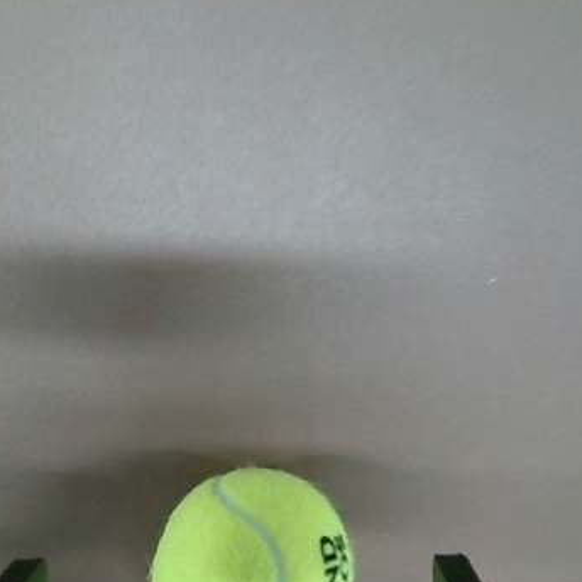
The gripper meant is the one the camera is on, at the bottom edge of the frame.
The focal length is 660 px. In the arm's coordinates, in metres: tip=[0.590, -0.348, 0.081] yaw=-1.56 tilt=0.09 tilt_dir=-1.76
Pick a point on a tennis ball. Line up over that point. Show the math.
Tennis ball: pixel (252, 562)
Where the gripper would land: (235, 494)
Offset right in the picture: about 0.004 m
Offset up in the picture: about -0.016 m
Picture right, in the arm's axes = (cos(yaw), sin(yaw)) = (cos(-1.56), sin(-1.56)) = (0.011, -1.000)
Picture up, in the arm's axes = (-sin(yaw), cos(yaw)) = (1.000, 0.011)
Move = offset right * picture right + offset up * picture up = 0.004 * (0.011, -1.000) + (-0.016) * (1.000, 0.011) = (-0.016, -0.004) m
Goal = tip + move = (0.590, -0.348) + (-0.016, -0.004) = (0.574, -0.352) m
Distance to move = sqrt((-0.016)^2 + (-0.004)^2) = 0.016 m
Lined up before moving (within 0.02 m)? 0.016 < 0.02, so yes
